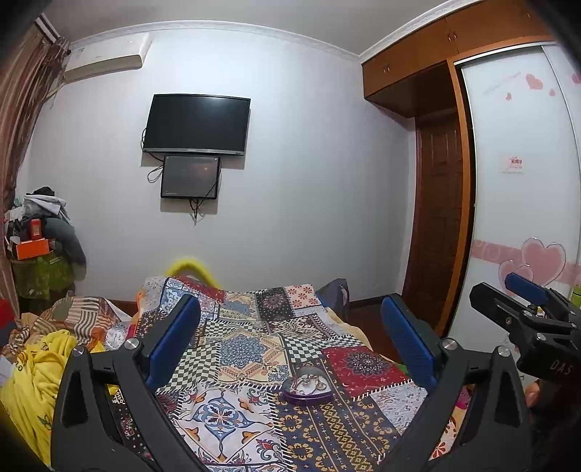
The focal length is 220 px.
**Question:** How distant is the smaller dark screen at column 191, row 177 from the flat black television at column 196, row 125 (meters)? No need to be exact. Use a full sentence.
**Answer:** The real-world distance between the flat black television at column 196, row 125 and the smaller dark screen at column 191, row 177 is approximately 0.4 metres.

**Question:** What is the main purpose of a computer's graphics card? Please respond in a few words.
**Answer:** Rendering images for display

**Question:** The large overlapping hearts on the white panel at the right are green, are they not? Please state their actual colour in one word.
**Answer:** Pink

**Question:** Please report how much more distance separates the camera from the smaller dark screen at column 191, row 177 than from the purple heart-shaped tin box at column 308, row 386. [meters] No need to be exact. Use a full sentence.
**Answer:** Relative to the purple heart-shaped tin box at column 308, row 386, the smaller dark screen at column 191, row 177 is further back by 0.9 metres.

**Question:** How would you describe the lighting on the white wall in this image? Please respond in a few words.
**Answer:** Bright and fairly even

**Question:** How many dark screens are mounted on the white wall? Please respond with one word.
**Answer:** Two

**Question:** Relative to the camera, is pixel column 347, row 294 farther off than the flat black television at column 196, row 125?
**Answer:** yes

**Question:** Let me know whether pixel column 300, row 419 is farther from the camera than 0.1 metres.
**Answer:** yes

